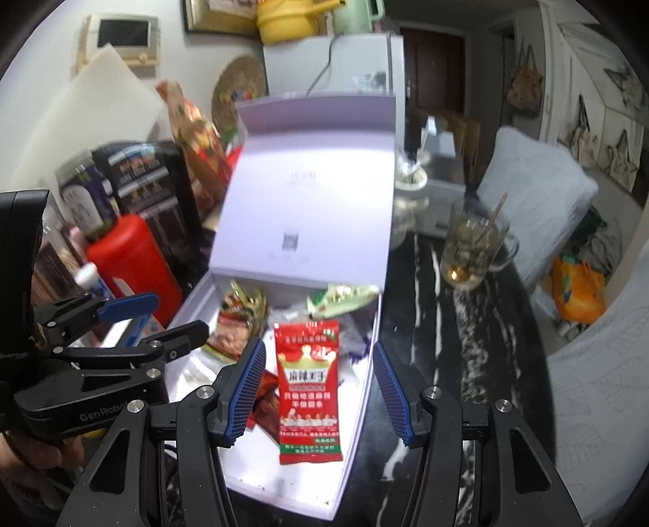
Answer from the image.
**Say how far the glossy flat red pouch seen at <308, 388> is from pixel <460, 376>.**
0.171 meters.

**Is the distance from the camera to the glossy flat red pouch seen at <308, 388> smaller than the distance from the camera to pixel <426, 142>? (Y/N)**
Y.

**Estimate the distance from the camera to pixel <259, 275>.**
0.290 meters.

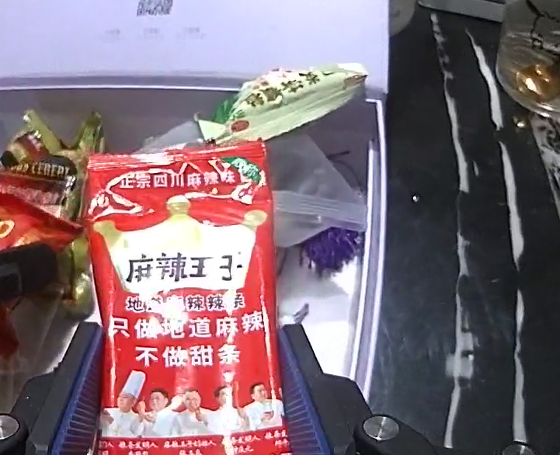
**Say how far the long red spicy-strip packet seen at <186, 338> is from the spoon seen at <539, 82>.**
0.268 meters.

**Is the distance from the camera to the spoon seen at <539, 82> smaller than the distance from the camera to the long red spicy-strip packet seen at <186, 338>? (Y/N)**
N.

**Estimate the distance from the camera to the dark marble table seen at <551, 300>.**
0.200 meters.

